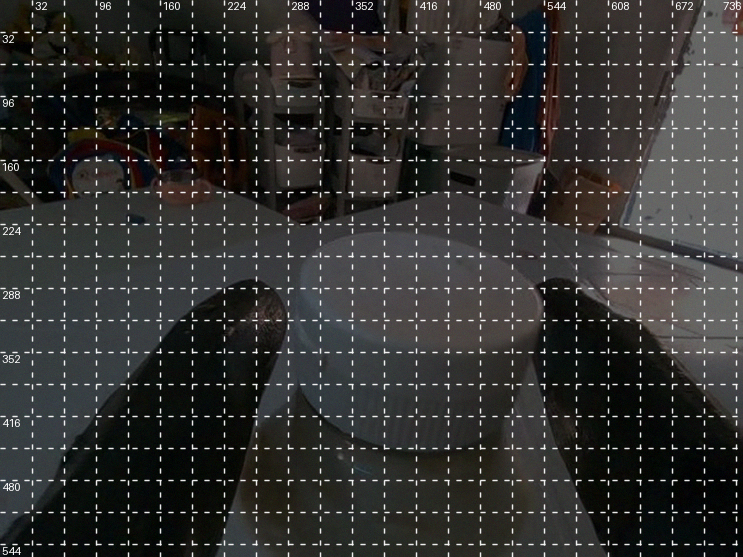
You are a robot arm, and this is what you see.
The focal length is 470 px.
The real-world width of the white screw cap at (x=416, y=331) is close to 0.035 m.
